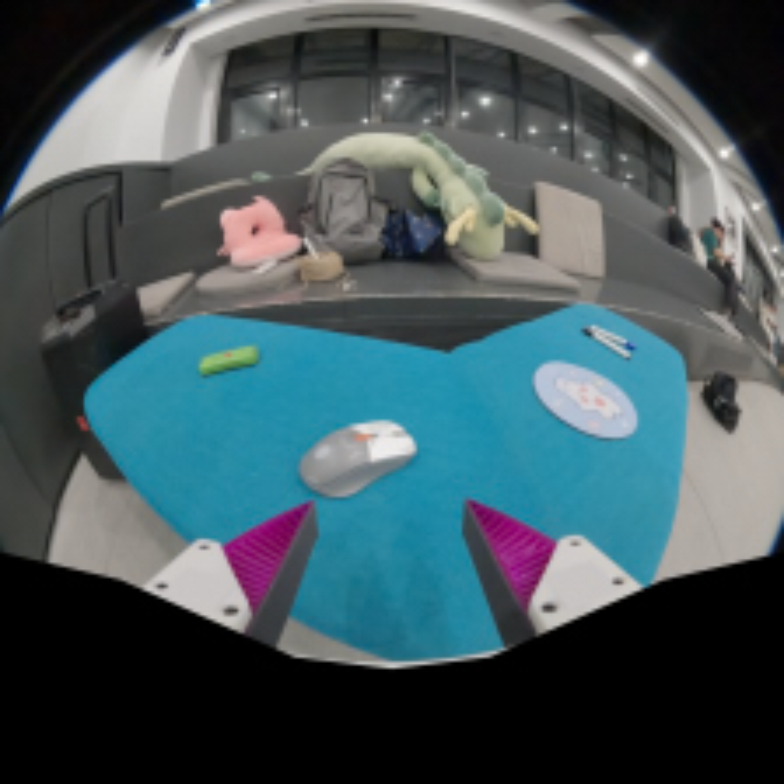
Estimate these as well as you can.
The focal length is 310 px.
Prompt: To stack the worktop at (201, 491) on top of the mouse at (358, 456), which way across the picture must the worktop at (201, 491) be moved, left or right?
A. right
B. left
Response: A. right

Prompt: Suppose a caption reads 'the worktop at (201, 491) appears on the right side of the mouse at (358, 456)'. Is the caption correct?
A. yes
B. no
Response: B. no

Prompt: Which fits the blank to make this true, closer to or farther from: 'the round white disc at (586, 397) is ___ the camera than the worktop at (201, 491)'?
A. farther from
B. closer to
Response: A. farther from

